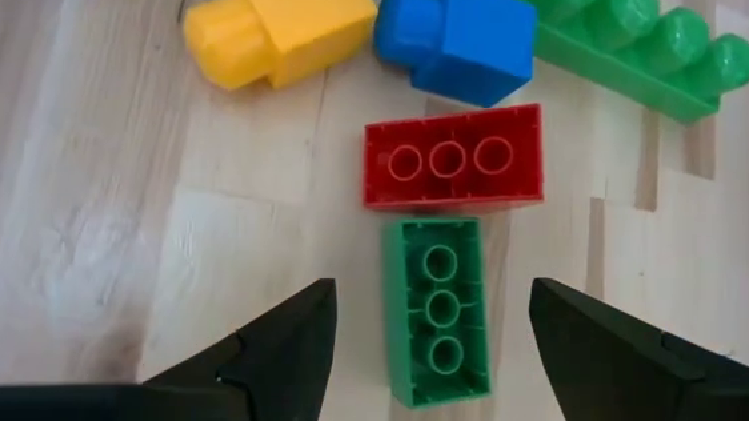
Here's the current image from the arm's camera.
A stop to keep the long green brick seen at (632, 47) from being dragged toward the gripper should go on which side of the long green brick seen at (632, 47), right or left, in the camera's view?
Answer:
left
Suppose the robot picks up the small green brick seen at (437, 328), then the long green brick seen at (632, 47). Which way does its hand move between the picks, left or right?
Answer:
right
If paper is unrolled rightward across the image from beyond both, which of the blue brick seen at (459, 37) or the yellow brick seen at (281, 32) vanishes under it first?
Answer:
the yellow brick
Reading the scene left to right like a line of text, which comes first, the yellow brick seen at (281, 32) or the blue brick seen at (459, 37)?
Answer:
the yellow brick
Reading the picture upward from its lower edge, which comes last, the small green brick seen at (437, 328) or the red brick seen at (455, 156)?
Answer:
the red brick
